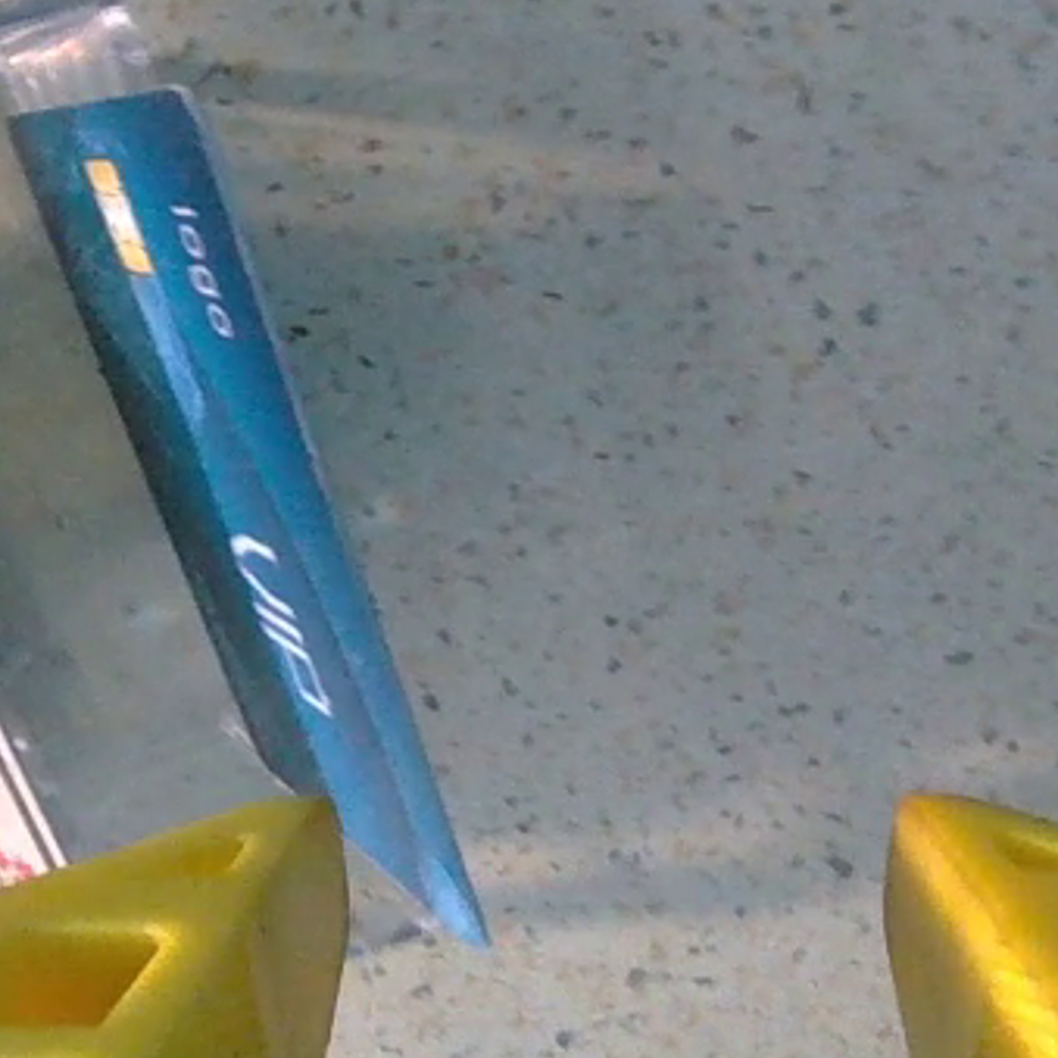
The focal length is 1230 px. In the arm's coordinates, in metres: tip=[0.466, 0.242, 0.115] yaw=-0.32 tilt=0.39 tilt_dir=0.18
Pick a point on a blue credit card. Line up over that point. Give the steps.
Blue credit card: pixel (235, 550)
Spot straight below the gripper: (385, 463)
Gap right in the picture ≈ -0.024 m
Gap up in the picture ≈ 0.010 m, ignoring height (the point only appears below the landing spot because of the viewpoint)
Picture right, in the arm's axes = (cos(yaw), sin(yaw)) = (cos(-0.32), sin(-0.32)) = (0.949, -0.315)
Picture up, in the arm's axes = (-sin(yaw), cos(yaw)) = (0.315, 0.949)
Move = gap right × picture right + gap up × picture up = -0.024 × (0.949, -0.315) + 0.010 × (0.315, 0.949) = (-0.020, 0.017) m
Target = tip + move = (0.466, 0.242) + (-0.020, 0.017) = (0.446, 0.259) m
Distance to move = √((-0.020)² + 0.017²) = 0.026 m
Lined up to begin with (within 0.02 m)? 0.026 ≥ 0.02, so no
